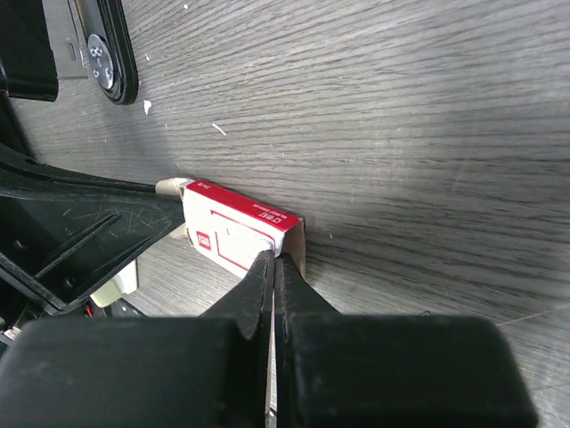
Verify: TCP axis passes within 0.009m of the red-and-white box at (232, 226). no
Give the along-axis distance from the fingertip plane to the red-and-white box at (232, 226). 0.015m
